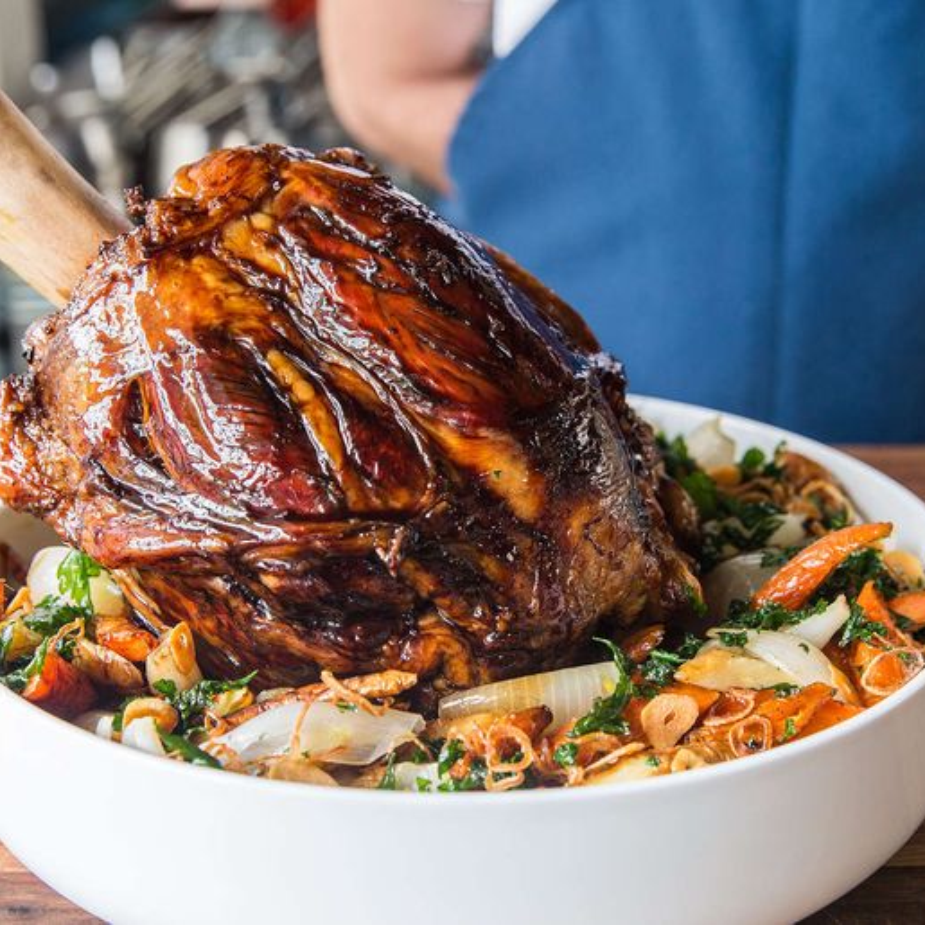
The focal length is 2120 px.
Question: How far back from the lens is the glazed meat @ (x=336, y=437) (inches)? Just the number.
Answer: 24.7

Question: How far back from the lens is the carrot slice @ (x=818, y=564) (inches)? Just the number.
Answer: 27.9

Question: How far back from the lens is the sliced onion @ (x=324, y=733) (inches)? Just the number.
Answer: 24.6

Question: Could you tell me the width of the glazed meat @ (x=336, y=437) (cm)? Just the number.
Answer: 14.9

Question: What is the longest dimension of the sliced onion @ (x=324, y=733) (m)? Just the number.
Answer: 0.061

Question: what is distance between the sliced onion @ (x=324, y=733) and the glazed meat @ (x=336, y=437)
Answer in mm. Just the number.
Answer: 87

